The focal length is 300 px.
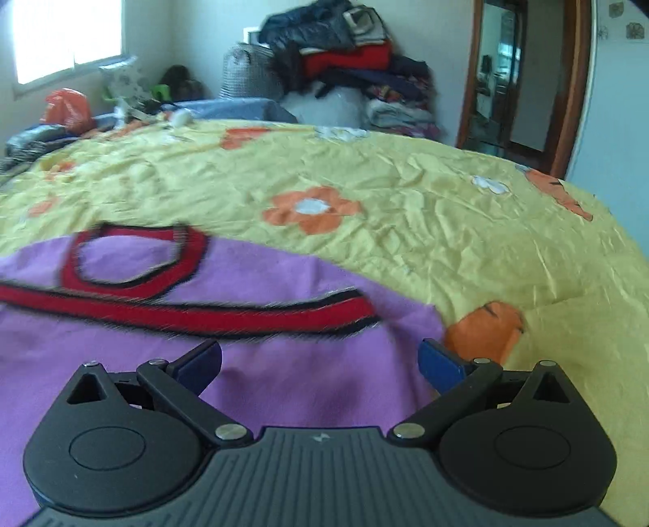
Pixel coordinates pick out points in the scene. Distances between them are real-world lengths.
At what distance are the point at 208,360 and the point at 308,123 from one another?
1801mm

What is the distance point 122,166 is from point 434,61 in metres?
2.090

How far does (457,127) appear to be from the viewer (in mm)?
1882

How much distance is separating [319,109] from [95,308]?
5.826 feet

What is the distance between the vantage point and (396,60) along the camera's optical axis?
1.512 metres

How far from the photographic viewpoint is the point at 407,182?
0.357m

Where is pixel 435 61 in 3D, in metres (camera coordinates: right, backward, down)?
(0.782, -1.625, -1.461)

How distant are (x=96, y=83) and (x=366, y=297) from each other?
2.632m

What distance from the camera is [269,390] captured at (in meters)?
0.139

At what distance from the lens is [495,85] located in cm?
285.2

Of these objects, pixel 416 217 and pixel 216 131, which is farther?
pixel 216 131

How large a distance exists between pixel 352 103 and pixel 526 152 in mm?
2650

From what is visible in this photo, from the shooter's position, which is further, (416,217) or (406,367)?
(416,217)

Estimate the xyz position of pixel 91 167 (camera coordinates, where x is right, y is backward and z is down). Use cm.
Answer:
(-44.6, -43.3, -20.1)

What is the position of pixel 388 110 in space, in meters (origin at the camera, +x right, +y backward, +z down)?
(0.395, -1.605, -0.970)

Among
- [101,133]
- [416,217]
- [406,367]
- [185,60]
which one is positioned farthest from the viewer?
[185,60]

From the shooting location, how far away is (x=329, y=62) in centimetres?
149.3

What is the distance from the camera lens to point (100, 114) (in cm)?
158.0

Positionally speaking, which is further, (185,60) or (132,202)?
(185,60)

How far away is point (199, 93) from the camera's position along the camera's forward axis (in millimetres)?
2229

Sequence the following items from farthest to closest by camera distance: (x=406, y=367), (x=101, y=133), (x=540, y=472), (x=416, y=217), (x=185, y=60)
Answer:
(x=185, y=60)
(x=101, y=133)
(x=416, y=217)
(x=406, y=367)
(x=540, y=472)

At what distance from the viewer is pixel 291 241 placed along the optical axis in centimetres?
25.3

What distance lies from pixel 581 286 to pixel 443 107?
2.095 metres
